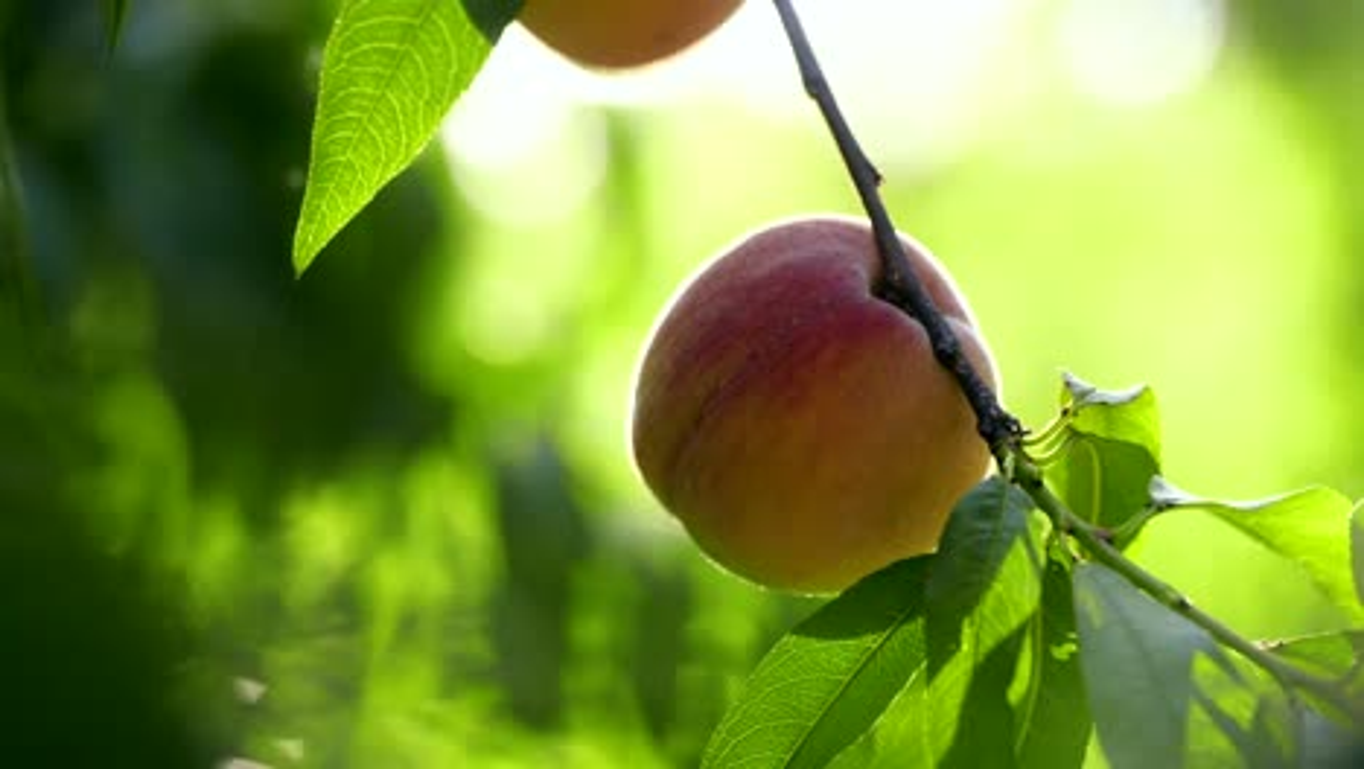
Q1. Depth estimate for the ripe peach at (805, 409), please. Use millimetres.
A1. 647

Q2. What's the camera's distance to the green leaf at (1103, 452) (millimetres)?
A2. 636

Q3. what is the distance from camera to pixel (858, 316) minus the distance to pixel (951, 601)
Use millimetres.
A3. 94

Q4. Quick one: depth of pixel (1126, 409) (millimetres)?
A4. 644

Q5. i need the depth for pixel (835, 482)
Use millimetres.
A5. 640

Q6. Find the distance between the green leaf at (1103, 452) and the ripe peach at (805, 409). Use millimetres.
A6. 56

